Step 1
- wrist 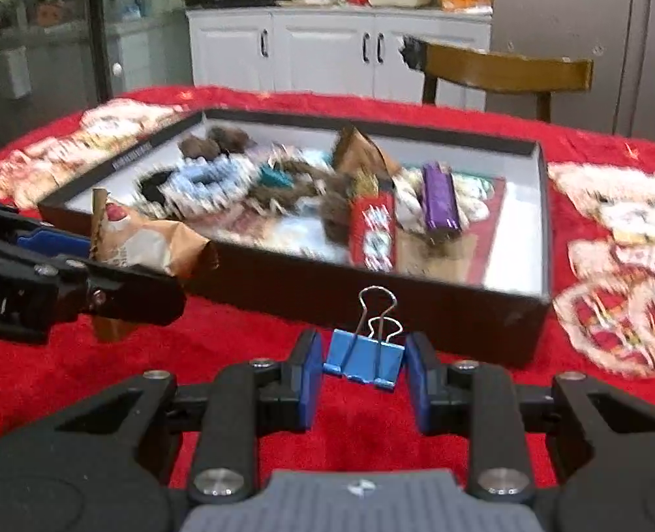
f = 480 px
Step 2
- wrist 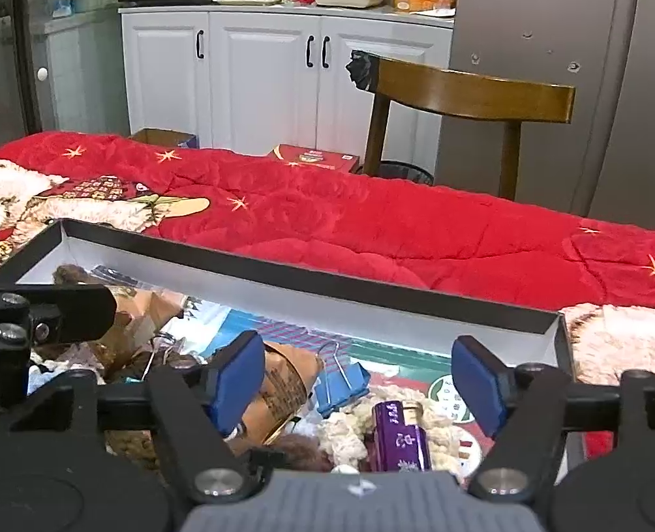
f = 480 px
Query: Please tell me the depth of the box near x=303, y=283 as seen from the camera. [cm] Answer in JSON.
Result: {"result_cm": 26.9}
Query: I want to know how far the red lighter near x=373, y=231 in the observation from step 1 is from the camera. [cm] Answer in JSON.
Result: {"result_cm": 26.1}
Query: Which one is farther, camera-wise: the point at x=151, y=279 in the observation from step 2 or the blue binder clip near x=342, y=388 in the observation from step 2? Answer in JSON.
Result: {"result": "point at x=151, y=279 in the observation from step 2"}
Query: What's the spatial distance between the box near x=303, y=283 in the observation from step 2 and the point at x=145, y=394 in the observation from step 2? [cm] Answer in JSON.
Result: {"result_cm": 18.4}
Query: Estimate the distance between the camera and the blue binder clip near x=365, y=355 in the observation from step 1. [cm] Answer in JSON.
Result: {"result_cm": 14.4}
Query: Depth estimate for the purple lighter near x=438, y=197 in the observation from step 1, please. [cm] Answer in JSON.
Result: {"result_cm": 29.7}
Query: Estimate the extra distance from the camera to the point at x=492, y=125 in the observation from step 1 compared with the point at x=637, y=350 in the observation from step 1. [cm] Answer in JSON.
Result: {"result_cm": 30.1}
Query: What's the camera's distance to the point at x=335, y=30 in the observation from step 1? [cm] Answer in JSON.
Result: {"result_cm": 172.4}
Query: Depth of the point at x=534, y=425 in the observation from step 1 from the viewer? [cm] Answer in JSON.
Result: {"result_cm": 8.8}
